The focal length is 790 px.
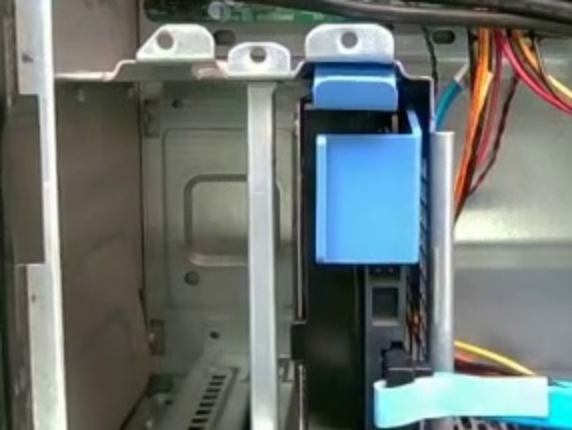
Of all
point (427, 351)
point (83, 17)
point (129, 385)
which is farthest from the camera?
point (129, 385)

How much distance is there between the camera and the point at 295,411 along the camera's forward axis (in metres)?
0.18

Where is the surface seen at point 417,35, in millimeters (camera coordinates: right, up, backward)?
(49, 67, -289)

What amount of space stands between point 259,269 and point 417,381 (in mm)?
39

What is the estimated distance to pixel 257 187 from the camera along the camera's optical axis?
0.540ft

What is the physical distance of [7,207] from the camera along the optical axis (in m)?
0.15

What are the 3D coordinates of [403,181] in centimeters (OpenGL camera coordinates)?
(2.4, 0.7, -15.9)

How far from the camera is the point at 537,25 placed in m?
0.23

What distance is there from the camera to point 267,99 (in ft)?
0.53

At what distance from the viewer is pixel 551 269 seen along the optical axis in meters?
0.32

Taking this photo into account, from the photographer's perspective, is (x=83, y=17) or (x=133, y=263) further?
(x=133, y=263)

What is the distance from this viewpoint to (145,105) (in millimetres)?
316

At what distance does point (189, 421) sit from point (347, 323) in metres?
0.12

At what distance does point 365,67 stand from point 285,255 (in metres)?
0.04

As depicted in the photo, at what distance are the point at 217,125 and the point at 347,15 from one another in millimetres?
105

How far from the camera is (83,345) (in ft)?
0.79

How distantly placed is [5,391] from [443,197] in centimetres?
9.4

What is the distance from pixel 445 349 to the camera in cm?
17.4

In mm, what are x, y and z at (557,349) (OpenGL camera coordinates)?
(113, -56, -324)

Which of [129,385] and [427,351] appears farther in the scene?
[129,385]

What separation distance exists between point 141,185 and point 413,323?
0.563 ft

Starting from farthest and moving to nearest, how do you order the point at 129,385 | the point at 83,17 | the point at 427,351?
the point at 129,385 > the point at 83,17 > the point at 427,351
